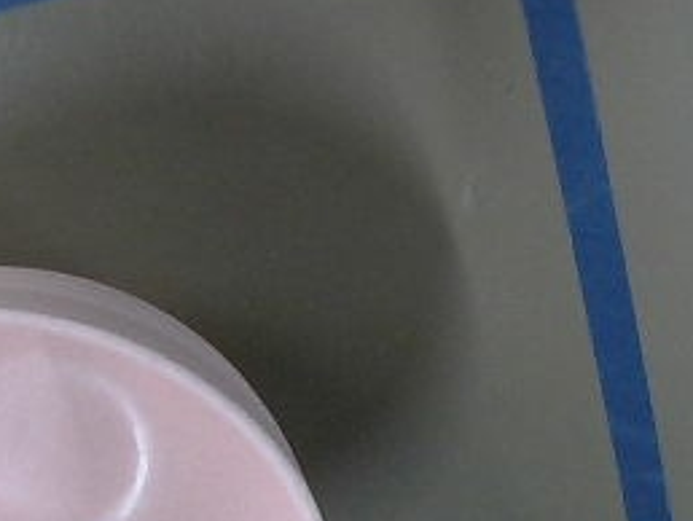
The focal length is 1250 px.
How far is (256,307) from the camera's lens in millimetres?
237

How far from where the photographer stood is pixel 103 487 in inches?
9.73

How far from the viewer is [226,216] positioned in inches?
9.01

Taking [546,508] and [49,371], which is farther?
[546,508]

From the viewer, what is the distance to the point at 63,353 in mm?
234

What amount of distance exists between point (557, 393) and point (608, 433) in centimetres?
1.5

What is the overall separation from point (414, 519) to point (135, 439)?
0.061 meters

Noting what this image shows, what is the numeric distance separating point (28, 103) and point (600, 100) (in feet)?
0.334

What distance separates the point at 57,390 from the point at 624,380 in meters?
0.111

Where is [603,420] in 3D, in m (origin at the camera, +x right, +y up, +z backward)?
(0.052, -0.032, -0.254)

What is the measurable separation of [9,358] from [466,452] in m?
0.092

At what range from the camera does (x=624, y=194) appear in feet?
0.765

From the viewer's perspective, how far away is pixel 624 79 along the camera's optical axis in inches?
8.79

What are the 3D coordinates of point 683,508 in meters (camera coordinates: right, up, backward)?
(0.071, -0.052, -0.264)

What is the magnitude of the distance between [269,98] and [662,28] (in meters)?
0.070

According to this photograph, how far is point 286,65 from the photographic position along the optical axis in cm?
21.8

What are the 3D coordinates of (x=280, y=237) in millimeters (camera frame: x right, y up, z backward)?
(-12, 4, -231)

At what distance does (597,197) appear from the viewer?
9.17 inches

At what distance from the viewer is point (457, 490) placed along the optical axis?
0.258 meters
